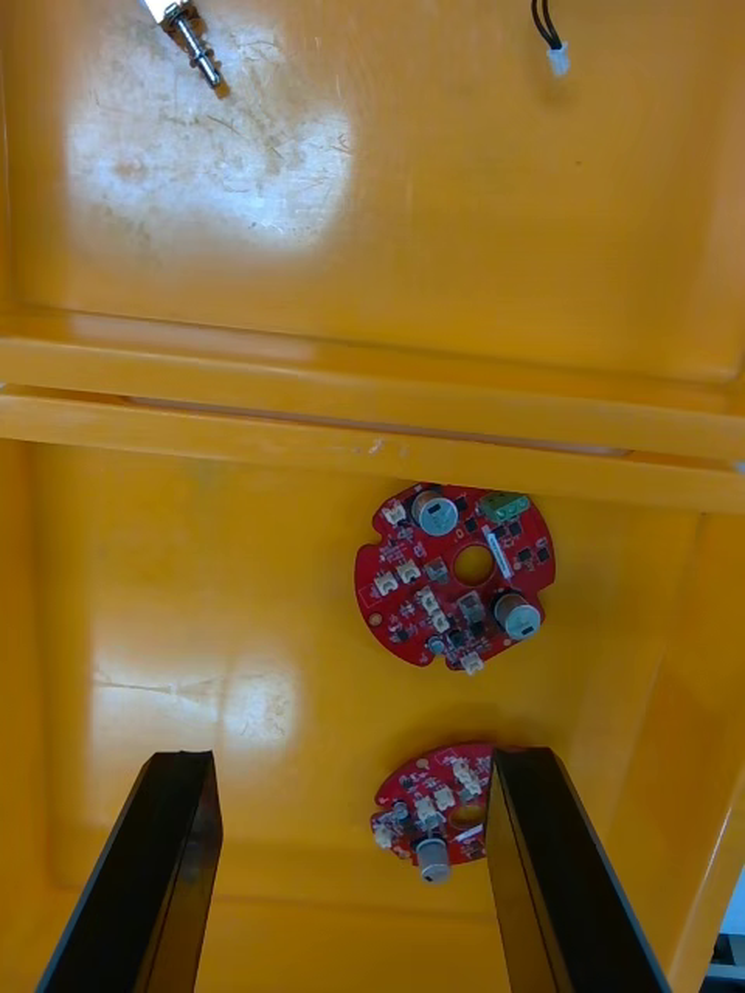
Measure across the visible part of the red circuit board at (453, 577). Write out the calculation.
Actual size ≈ 8.7 cm
Edges: (355, 565), (542, 588)
Size in pixels = √((542 − 355)² + (588 − 565)²) = 188 px
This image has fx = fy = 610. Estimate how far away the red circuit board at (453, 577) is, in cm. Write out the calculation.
Depth = focal length × actual size / size in pixels = 610 × 8.7 / 188 = 28.2 cm
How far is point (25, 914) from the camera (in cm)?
31.1
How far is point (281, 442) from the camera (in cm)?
19.5
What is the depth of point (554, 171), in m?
0.23
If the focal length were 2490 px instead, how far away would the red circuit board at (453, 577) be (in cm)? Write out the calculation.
Depth = focal length × actual size / size in pixels = 2490 × 8.7 / 188 = 115.2 cm
